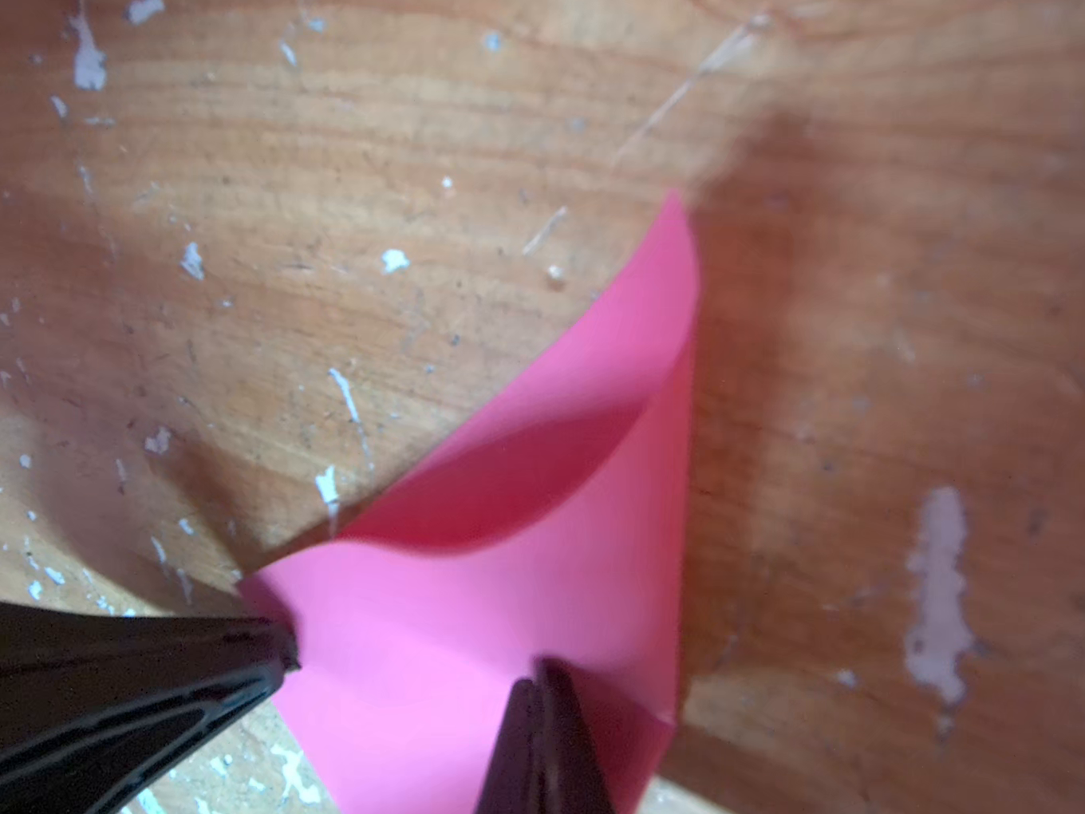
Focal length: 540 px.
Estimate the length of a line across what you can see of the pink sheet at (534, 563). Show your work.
True size ≈ 5.8 cm
Edges: (433, 451), (676, 720)
Size in pixels = √((676 - 433)² + (720 - 451)²) = 363 px
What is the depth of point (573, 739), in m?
0.08
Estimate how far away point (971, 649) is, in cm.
6.9
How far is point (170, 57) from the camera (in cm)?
10.0
